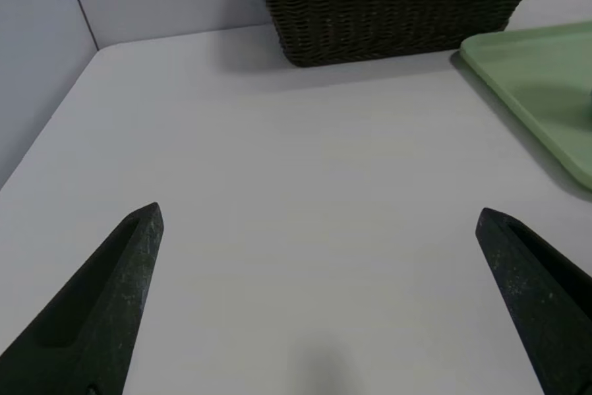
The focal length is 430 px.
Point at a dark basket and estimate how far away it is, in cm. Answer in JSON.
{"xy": [337, 25], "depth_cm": 41.8}
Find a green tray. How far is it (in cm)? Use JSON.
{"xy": [537, 64], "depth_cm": 39.9}
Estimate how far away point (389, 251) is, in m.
0.25
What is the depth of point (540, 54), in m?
0.41
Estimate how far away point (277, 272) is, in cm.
24.9
